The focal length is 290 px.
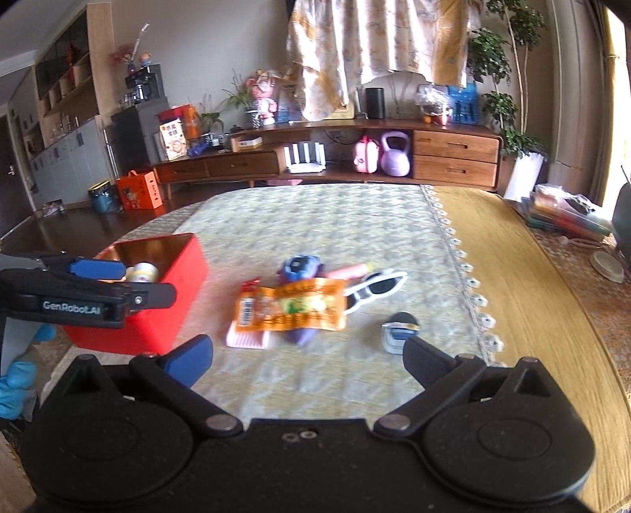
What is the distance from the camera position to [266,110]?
184.7 centimetres

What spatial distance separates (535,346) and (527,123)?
173.1cm

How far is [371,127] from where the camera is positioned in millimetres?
1524

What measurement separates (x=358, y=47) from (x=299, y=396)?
1.853 m

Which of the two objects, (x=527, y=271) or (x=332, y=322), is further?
(x=527, y=271)

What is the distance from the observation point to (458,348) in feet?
0.871

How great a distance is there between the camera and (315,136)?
1.850m

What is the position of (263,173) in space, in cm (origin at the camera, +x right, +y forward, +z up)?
(-31.1, 188.9, 64.6)

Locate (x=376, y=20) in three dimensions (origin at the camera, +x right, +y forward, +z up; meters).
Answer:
(0.401, 1.258, 1.494)

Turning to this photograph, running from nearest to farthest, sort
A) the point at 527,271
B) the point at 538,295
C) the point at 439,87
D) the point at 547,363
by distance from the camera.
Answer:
the point at 547,363 → the point at 538,295 → the point at 527,271 → the point at 439,87

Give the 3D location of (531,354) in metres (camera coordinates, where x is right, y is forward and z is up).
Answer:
(0.236, 0.237, -0.090)

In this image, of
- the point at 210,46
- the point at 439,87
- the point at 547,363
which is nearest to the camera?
the point at 547,363

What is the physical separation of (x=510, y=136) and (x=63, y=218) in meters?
4.458

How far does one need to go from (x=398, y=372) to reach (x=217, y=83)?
2391mm

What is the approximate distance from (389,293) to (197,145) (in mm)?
2266

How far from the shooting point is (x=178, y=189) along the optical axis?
2.394 meters

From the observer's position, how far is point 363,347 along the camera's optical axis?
28.7 centimetres

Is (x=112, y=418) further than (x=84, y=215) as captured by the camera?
No

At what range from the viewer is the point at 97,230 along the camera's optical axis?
2.074 metres

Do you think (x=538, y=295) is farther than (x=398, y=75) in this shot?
No

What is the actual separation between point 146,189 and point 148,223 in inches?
71.02

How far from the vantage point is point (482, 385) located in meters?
0.075

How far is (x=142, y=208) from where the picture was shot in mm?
2223
